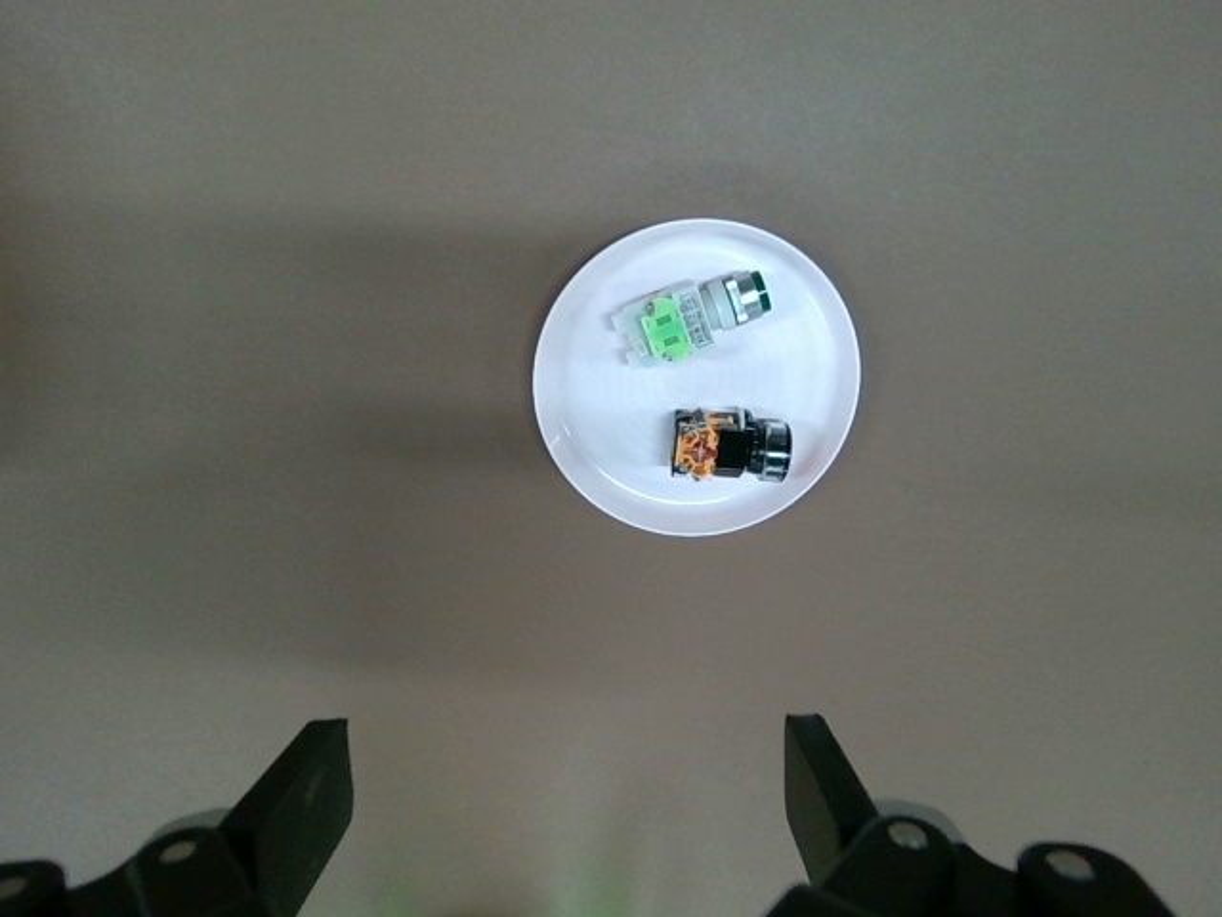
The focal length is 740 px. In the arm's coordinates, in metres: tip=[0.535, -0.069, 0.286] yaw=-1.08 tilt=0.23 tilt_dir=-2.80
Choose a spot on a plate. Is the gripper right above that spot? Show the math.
Plate: pixel (596, 383)
Going straight down, the gripper lands at: (608, 396)
Offset right in the picture ~ -0.006 m
Offset up in the picture ~ 0.009 m
Picture right, in the arm's axes = (cos(yaw), sin(yaw)) = (cos(-1.08), sin(-1.08)) = (0.471, -0.882)
Picture up, in the arm's axes = (-sin(yaw), cos(yaw)) = (0.882, 0.471)
Move = offset right * picture right + offset up * picture up = -0.006 * (0.471, -0.882) + 0.009 * (0.882, 0.471) = (0.005, 0.010) m
Goal = tip + move = (0.535, -0.069) + (0.005, 0.010) = (0.540, -0.059) m
Distance to move = sqrt(0.005**2 + 0.010**2) = 0.011 m
Lined up (within 0.02 m)? 0.011 < 0.02, so yes
